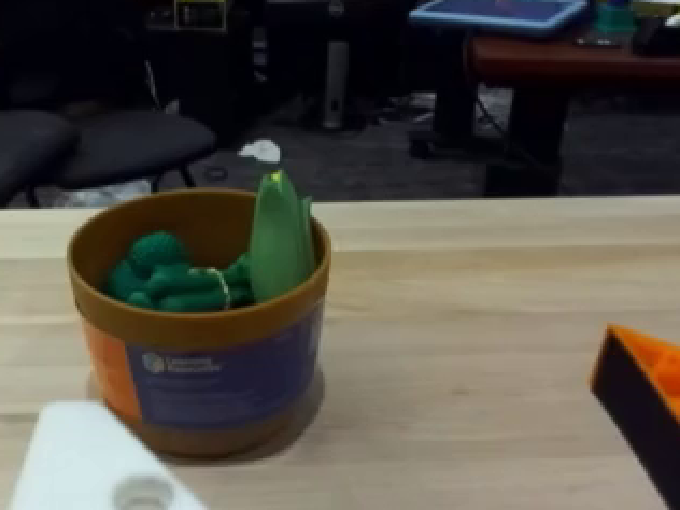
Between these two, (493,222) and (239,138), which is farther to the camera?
(239,138)

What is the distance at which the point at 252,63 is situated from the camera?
11.547 ft

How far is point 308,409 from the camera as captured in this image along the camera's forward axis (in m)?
0.443

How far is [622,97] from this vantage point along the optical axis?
12.362ft

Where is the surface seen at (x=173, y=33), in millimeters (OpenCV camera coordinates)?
(-665, -880, 3089)

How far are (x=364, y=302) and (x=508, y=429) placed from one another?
144 mm

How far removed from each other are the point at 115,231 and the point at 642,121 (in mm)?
3438

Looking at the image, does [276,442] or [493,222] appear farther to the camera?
[493,222]

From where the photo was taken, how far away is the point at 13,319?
503mm

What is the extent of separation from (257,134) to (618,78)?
212.3 centimetres

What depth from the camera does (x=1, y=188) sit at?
1.601 metres

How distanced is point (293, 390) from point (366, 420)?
0.058 m

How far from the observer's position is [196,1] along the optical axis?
3.020 meters

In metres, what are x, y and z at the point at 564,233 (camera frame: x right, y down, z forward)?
(0.177, -0.016, 0.654)

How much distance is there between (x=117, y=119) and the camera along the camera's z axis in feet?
7.162

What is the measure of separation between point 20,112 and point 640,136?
247.4 cm

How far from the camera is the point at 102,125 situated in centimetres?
212.7

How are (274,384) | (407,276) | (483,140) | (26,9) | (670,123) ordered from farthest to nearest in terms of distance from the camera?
(670,123)
(483,140)
(26,9)
(407,276)
(274,384)

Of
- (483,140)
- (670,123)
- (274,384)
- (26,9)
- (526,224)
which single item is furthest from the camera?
(670,123)

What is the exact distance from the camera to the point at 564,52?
5.088ft

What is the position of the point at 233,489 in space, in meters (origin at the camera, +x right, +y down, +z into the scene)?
(-0.053, 0.118, 0.386)

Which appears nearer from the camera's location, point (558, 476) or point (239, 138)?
point (558, 476)

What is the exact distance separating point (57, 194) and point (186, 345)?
1.855 metres
